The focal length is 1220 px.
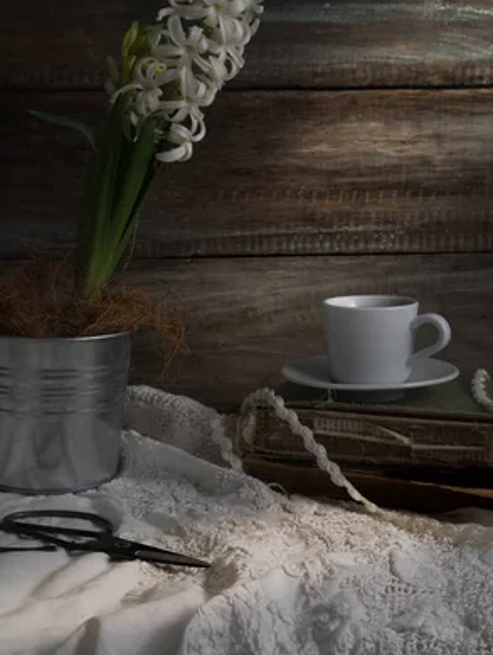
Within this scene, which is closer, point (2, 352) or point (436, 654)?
point (436, 654)

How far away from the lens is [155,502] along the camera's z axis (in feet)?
3.53

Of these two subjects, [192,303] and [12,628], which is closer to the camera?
[12,628]

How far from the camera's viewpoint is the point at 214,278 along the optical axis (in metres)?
1.48

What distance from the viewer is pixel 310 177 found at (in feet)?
4.78

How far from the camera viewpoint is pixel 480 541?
977 mm

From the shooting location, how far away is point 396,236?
1468mm

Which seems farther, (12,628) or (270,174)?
(270,174)

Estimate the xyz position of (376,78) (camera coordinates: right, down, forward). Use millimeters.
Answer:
(154, -295, 1438)

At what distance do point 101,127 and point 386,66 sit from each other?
0.34 meters

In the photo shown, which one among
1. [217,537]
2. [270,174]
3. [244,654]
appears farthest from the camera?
[270,174]

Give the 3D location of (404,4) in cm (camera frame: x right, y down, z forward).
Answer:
(19, -38, 143)

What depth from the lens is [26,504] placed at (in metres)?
1.07

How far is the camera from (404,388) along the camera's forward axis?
43.9 inches

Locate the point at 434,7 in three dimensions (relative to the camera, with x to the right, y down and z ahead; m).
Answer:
(0.22, -0.38, 1.43)

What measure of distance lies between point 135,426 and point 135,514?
225 mm

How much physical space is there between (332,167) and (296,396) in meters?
0.41

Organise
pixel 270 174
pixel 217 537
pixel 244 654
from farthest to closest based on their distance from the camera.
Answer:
pixel 270 174
pixel 217 537
pixel 244 654

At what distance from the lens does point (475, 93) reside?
1444 mm

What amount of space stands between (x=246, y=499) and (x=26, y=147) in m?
0.59

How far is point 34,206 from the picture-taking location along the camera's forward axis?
1.46m

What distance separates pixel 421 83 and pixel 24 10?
1.55 feet

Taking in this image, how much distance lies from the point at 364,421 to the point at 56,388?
10.7 inches
